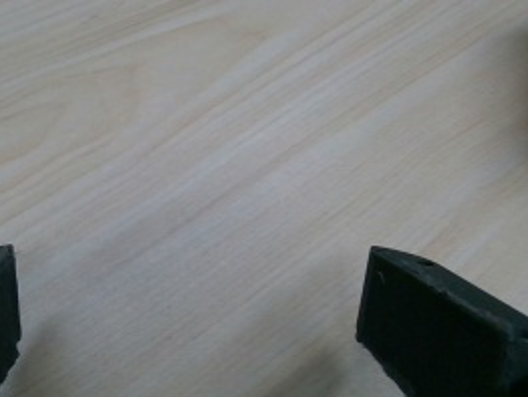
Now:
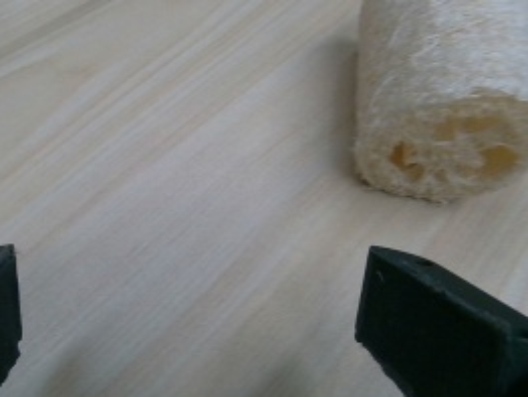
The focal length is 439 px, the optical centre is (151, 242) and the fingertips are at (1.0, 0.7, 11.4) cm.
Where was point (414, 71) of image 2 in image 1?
out of view
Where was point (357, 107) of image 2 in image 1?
out of view
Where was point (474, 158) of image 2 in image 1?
out of view
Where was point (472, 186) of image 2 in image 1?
out of view
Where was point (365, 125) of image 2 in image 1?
out of view
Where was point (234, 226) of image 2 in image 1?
[429, 205]
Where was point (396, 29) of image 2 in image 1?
out of view
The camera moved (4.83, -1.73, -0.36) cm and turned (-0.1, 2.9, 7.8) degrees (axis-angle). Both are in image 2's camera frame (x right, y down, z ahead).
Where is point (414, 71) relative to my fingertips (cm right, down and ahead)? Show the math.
Match in image 1: out of view, so can't triangulate
Estimated depth ≈ 11.4 cm
Right of the camera = (x − centre x) × depth / focal length = (414 − 151) × 11.4 / 439 = 6.8 cm
Down from the camera = (y − centre y) × depth / focal length = (71 − 242) × 11.4 / 439 = -4.4 cm
From the fingertips = (right, down, depth) − fingertips = (6.8, -4.4, 11.4) − (1.0, 0.7, 11.4) = (5.8, -5.1, 0.0) cm
Between the fingers? no
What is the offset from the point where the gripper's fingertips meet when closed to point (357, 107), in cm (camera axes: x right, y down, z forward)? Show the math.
Match in image 1: out of view, so can't triangulate
Estimated depth ≈ 13.6 cm
Right of the camera = (x − centre x) × depth / focal length = (357 − 151) × 13.6 / 439 = 6.4 cm
Down from the camera = (y − centre y) × depth / focal length = (107 − 242) × 13.6 / 439 = -4.2 cm
From the fingertips = (right, down, depth) − fingertips = (6.4, -4.2, 13.6) − (1.0, 0.7, 11.4) = (5.4, -4.9, 2.2) cm
Between the fingers? no
